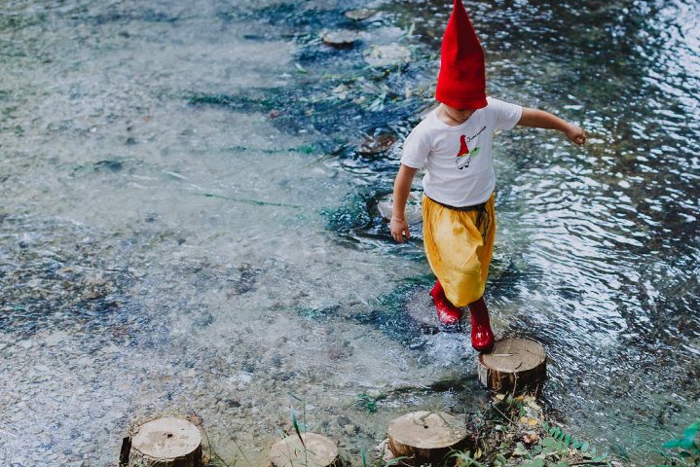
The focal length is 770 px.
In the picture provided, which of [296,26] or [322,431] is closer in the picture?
[322,431]

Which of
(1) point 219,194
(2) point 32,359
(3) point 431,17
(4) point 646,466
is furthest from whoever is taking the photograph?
(3) point 431,17

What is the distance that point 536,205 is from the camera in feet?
15.5

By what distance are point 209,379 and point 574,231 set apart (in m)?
2.25

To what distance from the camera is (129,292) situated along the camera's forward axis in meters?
4.19

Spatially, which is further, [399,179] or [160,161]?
[160,161]

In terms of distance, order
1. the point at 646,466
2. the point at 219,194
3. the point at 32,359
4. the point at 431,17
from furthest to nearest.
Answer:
1. the point at 431,17
2. the point at 219,194
3. the point at 32,359
4. the point at 646,466

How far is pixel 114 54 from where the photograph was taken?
6.82m

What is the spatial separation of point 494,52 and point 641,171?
7.02 ft

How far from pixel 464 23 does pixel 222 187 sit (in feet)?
7.89

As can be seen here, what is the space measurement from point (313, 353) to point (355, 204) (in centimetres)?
134

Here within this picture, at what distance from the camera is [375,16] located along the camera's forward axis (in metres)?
7.41

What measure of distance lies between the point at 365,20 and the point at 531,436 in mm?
5061

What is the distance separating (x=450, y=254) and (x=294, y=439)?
3.45ft

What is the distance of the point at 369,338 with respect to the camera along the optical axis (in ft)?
12.6

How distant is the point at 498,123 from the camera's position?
11.4ft

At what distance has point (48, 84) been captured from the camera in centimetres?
633

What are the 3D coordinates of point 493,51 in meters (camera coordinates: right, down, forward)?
(1.23, -1.57, 6.64)

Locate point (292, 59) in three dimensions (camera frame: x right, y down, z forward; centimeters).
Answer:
(-48, -148, 669)

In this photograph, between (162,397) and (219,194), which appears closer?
(162,397)

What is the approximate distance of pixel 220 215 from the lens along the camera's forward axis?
15.8ft

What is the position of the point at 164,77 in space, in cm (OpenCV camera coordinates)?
(-150, -126, 643)

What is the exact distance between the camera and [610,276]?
162 inches
